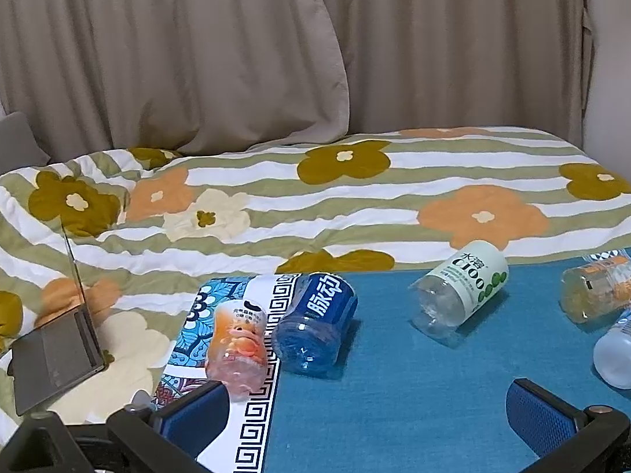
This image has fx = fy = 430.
**Question:** In a left-right flipped copy of this picture, which side would the laptop be on relative to the green-dot cup seen at (461, 287), left or right?
**Answer:** Right.

**Question:** From the camera's view, can you rule out the blue cup seen at (316, 322) being to the left of the green-dot cup seen at (461, 287)?
**Answer:** No.

**Question:** If a plate must go to the left of both the laptop and the peach cup seen at (238, 342) in the image, which one must it go beside, the peach cup seen at (238, 342) or the laptop?
**Answer:** The laptop.

**Question:** Moving straight at a fixed speed, which of the peach cup seen at (238, 342) or the laptop would take the camera more seconds to touch?
**Answer:** The laptop.

